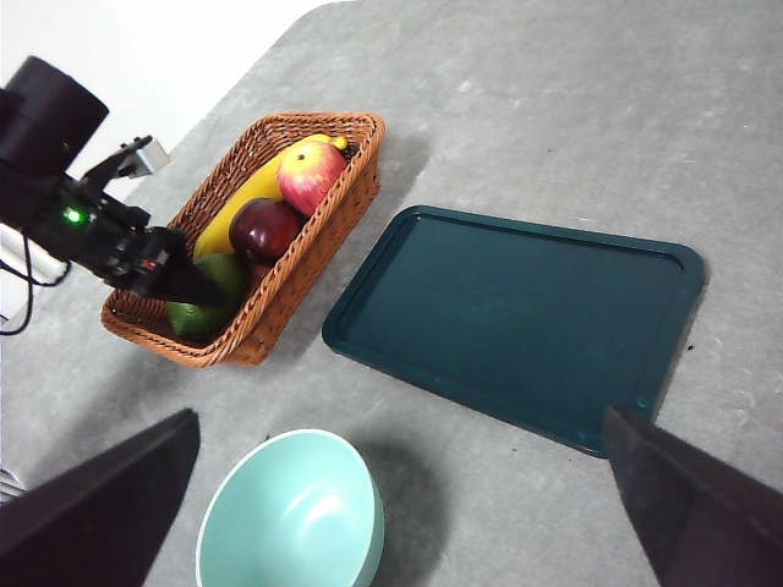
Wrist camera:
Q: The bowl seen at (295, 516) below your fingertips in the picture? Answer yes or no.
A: yes
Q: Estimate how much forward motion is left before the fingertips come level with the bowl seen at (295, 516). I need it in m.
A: 0.198
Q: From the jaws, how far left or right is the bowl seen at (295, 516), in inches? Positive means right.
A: -2.9
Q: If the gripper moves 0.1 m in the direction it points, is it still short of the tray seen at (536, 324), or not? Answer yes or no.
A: yes
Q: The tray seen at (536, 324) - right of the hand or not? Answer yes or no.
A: yes
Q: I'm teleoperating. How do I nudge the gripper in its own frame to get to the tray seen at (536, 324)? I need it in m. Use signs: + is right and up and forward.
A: (0.098, -0.095, 0.261)
